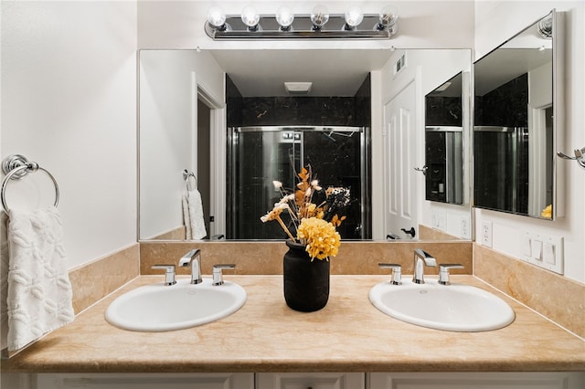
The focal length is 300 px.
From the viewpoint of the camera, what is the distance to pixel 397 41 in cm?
144

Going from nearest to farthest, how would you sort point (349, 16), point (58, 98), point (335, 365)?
1. point (335, 365)
2. point (58, 98)
3. point (349, 16)

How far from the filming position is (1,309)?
731 millimetres

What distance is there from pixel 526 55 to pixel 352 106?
65cm

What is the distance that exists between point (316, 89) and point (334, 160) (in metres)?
0.34

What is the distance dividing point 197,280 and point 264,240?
1.12 ft

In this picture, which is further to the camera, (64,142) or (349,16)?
(349,16)

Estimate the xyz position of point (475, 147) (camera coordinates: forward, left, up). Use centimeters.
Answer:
(136, -82, 21)

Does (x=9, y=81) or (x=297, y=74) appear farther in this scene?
(x=297, y=74)

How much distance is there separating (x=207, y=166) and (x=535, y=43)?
134 centimetres

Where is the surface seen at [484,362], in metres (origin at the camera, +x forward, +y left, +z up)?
(0.77, -0.48, -0.42)

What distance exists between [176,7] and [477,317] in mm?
1851

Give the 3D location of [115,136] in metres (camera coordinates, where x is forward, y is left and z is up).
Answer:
(1.26, 0.74, 0.24)

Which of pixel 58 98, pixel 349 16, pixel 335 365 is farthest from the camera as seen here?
pixel 349 16

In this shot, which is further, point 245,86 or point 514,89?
point 245,86

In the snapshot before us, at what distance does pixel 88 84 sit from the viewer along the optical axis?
3.53 ft

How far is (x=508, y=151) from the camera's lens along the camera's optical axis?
1.11m

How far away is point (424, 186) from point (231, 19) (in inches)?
47.2

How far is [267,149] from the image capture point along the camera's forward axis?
4.71ft

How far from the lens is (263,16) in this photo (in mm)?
1426

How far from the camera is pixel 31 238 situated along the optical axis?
0.76 metres

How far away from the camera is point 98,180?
113 cm

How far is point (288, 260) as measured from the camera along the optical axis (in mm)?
1066
